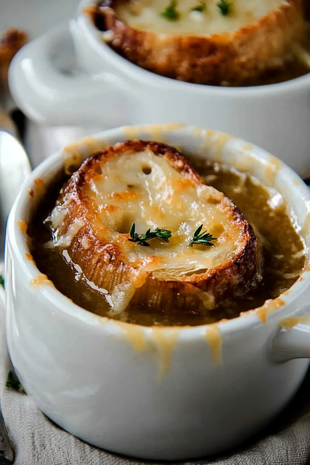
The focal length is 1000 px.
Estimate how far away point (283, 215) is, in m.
0.37
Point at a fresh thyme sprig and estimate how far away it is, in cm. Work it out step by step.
Pixel: (148, 235)
Opposite edges: (130, 236), (171, 234)
Size in pixels = √((171 − 130)² + (236 − 234)²) = 41 px
Physical size ≈ 1.4 cm
Distance = focal length × physical size ÷ size in pixels = 1000 × 1.4 ÷ 41 = 34.1 cm
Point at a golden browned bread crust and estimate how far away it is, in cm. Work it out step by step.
Pixel: (115, 254)
Opposite edges: (59, 198), (247, 290)
Size in pixels = √((247 − 59)² + (290 − 198)²) = 209 px
Physical size ≈ 7.1 cm
Distance = focal length × physical size ÷ size in pixels = 1000 × 7.1 ÷ 209 = 34.0 cm
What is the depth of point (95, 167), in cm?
36.6
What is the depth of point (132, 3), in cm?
45.8
